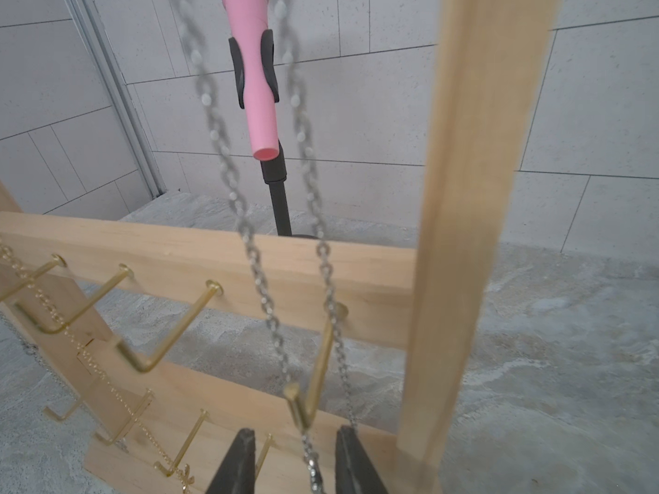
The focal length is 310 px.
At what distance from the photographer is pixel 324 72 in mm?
414

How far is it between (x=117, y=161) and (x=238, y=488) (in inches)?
28.80

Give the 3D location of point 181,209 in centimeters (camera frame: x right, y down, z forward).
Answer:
(-28.2, -6.6, 56.5)

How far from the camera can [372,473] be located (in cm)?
7.4

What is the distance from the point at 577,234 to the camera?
0.376 metres

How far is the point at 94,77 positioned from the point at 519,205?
729 millimetres

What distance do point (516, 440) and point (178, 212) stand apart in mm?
558

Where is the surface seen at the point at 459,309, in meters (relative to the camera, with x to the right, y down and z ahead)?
(0.024, 0.011, 0.061)

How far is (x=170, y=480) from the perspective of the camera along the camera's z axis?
20.0cm

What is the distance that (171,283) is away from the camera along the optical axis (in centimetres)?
10.1

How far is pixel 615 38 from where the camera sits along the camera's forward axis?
293 mm

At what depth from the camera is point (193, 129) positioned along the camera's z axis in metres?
0.567

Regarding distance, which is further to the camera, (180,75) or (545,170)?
(180,75)

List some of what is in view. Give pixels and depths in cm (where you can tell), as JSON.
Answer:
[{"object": "glossy pink microphone", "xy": [254, 62], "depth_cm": 24.8}, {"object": "necklace", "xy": [261, 285]}]

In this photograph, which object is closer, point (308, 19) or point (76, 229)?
point (76, 229)

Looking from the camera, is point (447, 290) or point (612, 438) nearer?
point (447, 290)

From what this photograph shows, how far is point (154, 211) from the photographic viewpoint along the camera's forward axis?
0.573 m

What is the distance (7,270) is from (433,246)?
0.201 metres
